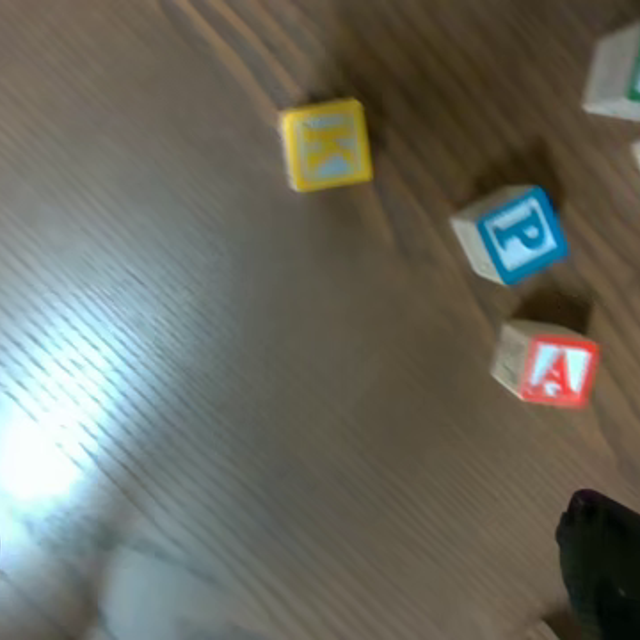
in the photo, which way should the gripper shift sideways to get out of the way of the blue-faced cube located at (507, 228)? left
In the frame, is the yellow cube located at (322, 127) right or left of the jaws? right
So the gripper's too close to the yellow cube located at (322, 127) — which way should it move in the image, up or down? down
